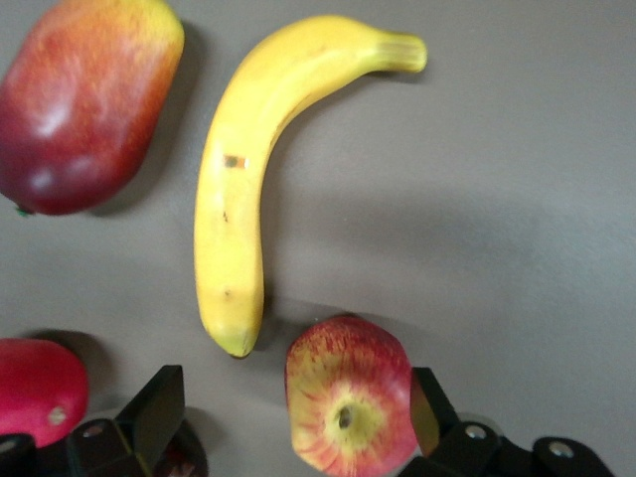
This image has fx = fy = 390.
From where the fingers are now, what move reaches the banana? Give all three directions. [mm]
right by 8 mm, then up by 149 mm, then forward by 29 mm
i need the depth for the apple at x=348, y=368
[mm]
175 mm
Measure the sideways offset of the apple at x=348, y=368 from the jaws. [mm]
right by 23 mm
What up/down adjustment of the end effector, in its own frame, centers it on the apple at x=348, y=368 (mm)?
up by 4 mm
